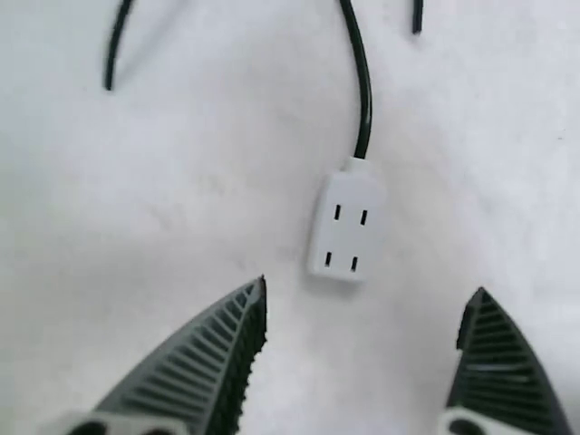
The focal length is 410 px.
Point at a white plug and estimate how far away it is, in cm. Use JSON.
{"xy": [349, 219], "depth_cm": 18.6}
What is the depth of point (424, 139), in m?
0.17
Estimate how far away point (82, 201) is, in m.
0.19
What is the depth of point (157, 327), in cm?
20.3
